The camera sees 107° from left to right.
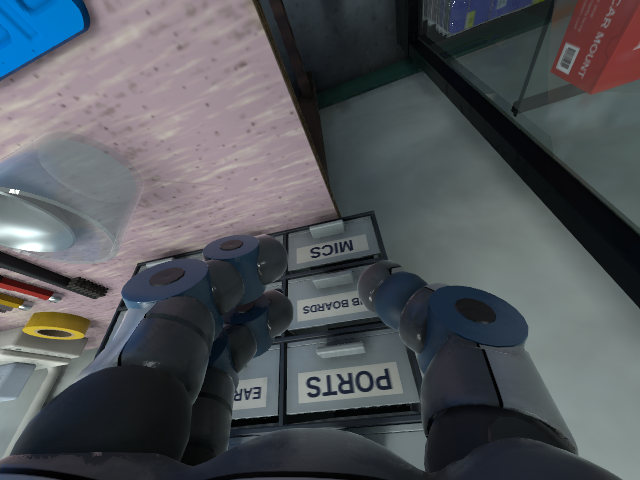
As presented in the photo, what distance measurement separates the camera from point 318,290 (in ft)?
0.558

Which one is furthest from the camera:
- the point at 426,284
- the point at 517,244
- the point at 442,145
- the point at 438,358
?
the point at 442,145

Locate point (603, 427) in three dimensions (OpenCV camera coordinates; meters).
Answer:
(0.268, 0.177, 0.221)

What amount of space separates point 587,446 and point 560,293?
152mm

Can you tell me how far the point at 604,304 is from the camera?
27.0 cm

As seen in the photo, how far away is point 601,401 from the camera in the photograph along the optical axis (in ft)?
0.757

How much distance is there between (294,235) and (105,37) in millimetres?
151

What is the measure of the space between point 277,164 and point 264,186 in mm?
22

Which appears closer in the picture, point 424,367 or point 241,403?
point 424,367

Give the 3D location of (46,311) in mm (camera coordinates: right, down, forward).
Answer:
(-361, 94, 309)

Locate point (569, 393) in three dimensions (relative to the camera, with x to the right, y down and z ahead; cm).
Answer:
(25.6, 15.7, 24.0)

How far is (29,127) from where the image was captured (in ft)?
0.415

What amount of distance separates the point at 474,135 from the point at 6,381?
2.873ft

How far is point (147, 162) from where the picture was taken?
0.486ft

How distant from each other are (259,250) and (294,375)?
0.093 meters

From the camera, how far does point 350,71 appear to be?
2.498 feet

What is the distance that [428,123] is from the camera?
0.548m

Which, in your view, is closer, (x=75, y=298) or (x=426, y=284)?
(x=426, y=284)

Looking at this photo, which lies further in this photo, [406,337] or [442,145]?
[442,145]

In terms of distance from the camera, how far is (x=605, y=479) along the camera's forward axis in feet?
0.099

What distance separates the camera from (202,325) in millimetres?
62

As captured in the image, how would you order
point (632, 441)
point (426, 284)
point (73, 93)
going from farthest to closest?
point (632, 441) > point (73, 93) > point (426, 284)

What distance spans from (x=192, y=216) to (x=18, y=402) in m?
0.663
